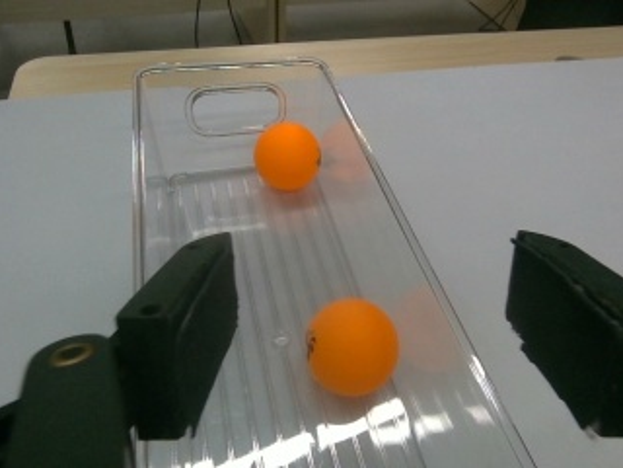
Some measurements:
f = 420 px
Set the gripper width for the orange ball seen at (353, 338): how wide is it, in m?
Looks like 0.037 m.
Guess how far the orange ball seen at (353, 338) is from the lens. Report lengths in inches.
Approximately 6.6 in.
